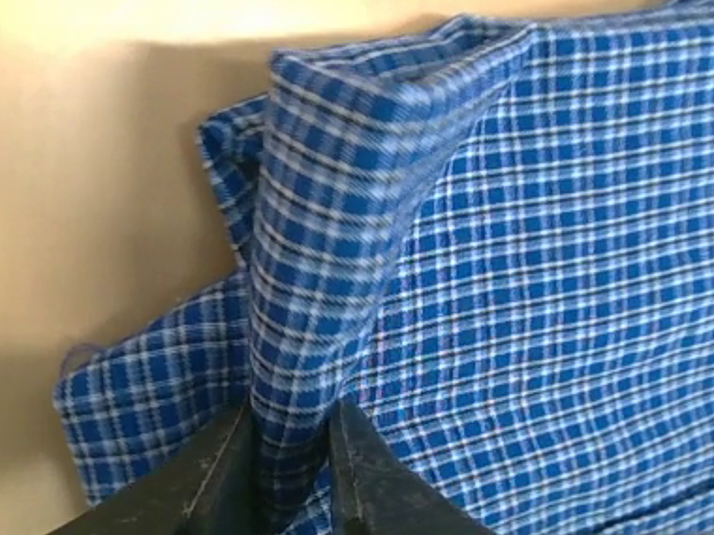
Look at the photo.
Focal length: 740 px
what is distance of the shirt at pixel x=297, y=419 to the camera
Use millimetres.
It's about 132 mm away.
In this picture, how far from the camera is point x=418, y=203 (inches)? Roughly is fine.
Depth: 6 in.
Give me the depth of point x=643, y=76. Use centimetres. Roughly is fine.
Roughly 17 cm.
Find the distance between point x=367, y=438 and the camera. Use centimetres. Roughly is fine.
13 cm, roughly.
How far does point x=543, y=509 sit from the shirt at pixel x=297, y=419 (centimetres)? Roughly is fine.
Somewhere around 8 cm.
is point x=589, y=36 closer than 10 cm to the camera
Nope.
